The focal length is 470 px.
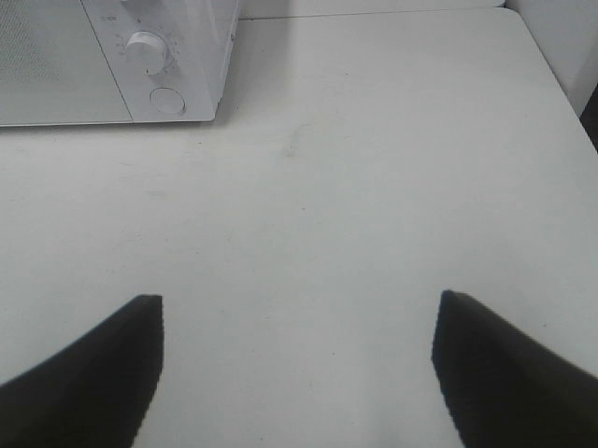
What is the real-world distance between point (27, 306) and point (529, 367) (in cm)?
42.7

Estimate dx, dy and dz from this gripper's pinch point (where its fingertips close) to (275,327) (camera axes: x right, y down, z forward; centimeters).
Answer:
(-2.0, 6.7, 26.0)

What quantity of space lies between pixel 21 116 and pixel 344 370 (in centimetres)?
43.8

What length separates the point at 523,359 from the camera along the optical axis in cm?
8.5

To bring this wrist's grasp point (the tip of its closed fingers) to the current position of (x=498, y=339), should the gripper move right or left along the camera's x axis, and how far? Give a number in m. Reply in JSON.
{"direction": "right", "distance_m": 0.039}

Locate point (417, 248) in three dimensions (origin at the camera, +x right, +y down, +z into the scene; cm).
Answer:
(10.6, 3.8, 41.9)

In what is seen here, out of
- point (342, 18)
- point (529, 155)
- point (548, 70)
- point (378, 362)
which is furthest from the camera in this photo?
point (342, 18)

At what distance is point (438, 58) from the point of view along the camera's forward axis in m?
0.597

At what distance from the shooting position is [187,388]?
1.161ft

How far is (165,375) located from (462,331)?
311 mm

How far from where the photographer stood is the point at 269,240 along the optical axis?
43.3 centimetres

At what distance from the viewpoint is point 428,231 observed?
1.411ft

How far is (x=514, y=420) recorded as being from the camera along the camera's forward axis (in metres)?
0.084

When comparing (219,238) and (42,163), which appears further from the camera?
(42,163)

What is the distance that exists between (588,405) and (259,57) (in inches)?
23.57

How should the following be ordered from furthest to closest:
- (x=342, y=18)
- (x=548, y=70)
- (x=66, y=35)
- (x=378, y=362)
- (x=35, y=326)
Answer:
(x=342, y=18) → (x=548, y=70) → (x=66, y=35) → (x=35, y=326) → (x=378, y=362)

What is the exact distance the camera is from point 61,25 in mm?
434

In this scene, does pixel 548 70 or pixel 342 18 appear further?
pixel 342 18

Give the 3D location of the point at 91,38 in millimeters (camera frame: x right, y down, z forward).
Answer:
(-196, -158, 443)

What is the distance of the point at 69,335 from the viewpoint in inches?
15.20

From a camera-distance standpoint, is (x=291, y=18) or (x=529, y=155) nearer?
(x=529, y=155)

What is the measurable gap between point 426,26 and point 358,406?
1.686 ft

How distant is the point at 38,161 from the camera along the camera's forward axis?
0.516 m

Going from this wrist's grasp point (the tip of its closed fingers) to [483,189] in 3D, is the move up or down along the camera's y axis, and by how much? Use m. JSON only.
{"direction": "up", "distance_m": 0.047}

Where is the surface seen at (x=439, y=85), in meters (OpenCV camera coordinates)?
(0.169, -0.145, 0.564)

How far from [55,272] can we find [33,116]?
7.82 inches

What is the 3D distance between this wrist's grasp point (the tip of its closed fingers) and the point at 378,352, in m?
0.262
